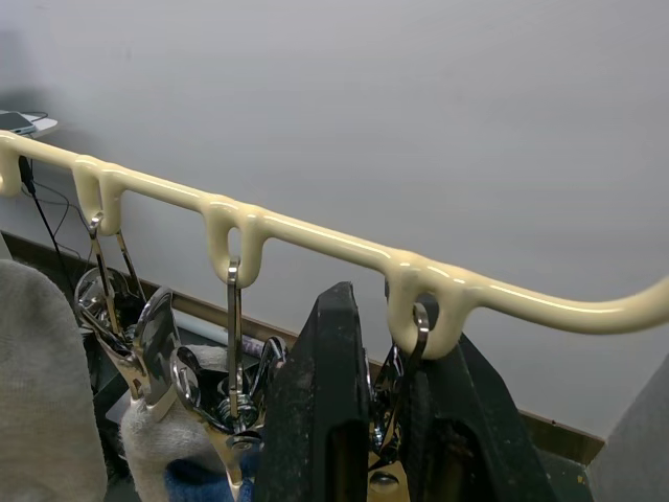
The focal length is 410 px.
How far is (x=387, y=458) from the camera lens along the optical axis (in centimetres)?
8.7

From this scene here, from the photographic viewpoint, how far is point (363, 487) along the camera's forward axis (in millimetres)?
65

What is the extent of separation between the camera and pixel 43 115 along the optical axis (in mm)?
987

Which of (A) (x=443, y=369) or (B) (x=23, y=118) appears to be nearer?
(A) (x=443, y=369)

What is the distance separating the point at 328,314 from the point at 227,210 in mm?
29

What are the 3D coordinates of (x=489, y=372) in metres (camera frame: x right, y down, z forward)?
(0.025, 0.021, 0.067)

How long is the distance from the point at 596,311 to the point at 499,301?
1.5cm

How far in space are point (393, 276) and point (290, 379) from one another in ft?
0.08

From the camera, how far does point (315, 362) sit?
0.222 feet

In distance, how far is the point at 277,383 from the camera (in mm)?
67

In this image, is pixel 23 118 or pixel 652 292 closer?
pixel 652 292

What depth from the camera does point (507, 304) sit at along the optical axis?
0.218ft

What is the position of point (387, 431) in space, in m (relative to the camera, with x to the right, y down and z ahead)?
(0.010, 0.036, 0.080)

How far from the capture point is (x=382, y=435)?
8.1 cm

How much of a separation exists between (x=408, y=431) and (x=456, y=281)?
0.03 m

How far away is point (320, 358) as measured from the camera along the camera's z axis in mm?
68

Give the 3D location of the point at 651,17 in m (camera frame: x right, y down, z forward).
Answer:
(0.445, -0.323, 0.573)

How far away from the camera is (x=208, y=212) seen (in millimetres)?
84

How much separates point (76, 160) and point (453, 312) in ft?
0.30

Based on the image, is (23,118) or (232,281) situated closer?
(232,281)
